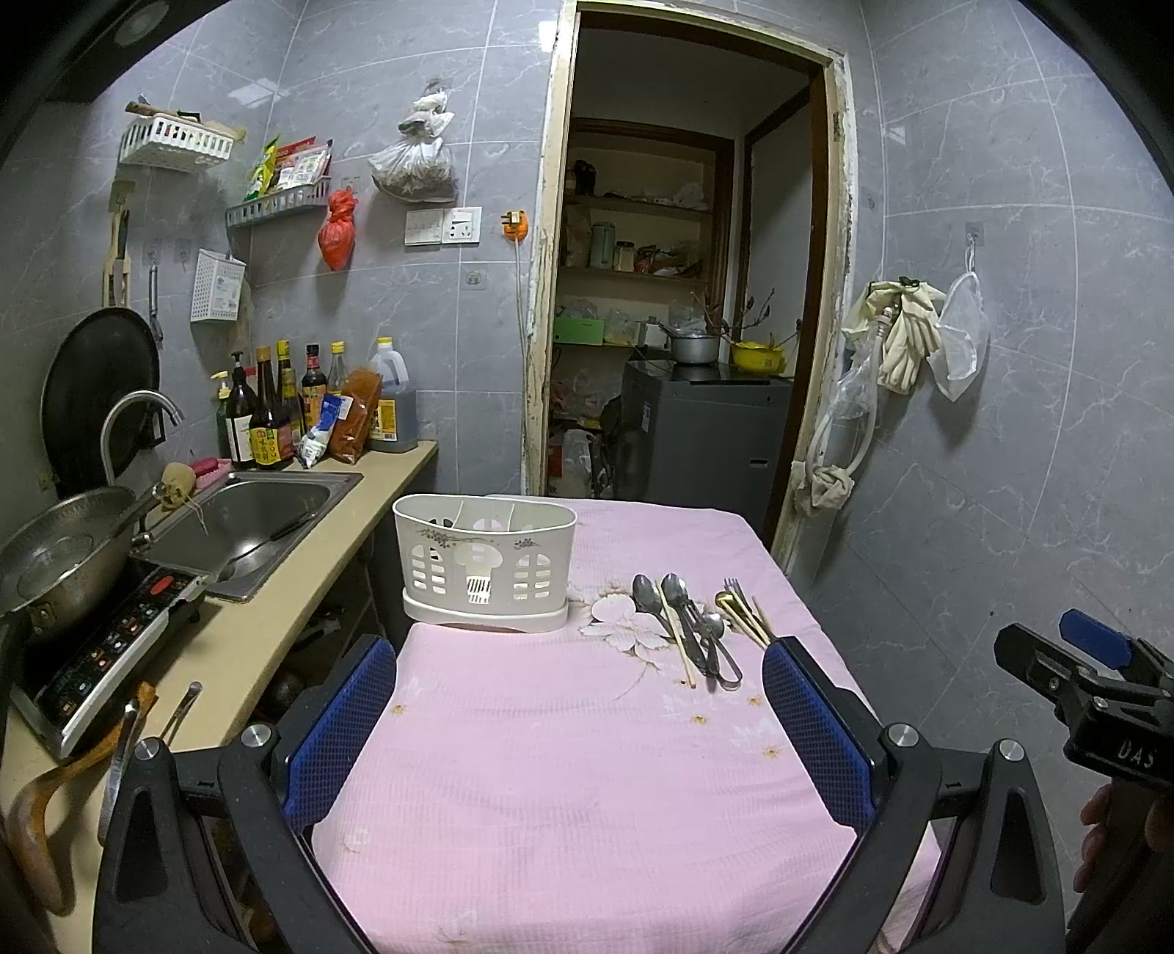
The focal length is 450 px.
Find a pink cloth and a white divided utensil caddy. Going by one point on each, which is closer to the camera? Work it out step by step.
Pink cloth: at (544, 793), depth ≈ 29.9 cm
White divided utensil caddy: at (483, 561), depth ≈ 43.7 cm
Compare the depths: 29.9 < 43.7
Closer: pink cloth
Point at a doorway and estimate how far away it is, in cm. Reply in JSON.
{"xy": [658, 133], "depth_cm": 163.7}
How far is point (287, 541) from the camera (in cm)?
60.2
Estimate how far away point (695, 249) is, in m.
2.001
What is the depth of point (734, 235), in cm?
182.1
